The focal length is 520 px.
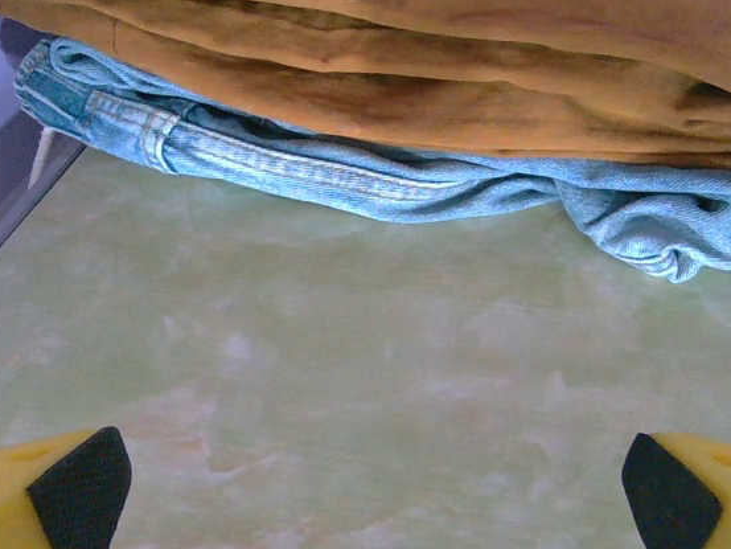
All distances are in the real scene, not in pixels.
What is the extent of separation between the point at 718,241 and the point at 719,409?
0.062 meters

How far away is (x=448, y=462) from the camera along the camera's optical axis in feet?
0.534

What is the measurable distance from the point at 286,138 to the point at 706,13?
17.3cm

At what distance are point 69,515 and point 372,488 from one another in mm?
98

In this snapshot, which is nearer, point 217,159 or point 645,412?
point 645,412

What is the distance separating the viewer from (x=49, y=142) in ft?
1.013

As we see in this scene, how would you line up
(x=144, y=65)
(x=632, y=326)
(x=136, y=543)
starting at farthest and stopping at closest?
1. (x=144, y=65)
2. (x=632, y=326)
3. (x=136, y=543)

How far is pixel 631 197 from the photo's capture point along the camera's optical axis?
0.662ft

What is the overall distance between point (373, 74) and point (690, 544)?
0.600 ft

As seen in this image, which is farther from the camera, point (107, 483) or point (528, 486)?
point (528, 486)

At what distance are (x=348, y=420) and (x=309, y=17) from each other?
0.153 meters

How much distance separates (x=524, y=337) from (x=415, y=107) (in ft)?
0.316

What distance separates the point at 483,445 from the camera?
0.166m

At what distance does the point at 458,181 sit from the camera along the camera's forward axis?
21.9cm

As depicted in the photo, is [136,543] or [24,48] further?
[24,48]

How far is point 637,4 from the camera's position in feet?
0.613

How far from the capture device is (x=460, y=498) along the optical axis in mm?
156

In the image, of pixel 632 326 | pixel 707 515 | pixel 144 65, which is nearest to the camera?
pixel 707 515

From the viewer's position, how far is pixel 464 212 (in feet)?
0.746

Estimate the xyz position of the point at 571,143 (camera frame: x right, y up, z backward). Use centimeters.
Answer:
(7.8, 4.9, -19.4)

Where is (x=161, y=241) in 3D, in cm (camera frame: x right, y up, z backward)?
(-9.3, 1.5, -23.7)

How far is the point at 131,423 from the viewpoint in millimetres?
180

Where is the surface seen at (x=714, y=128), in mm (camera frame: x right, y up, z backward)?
(125, 52, -182)
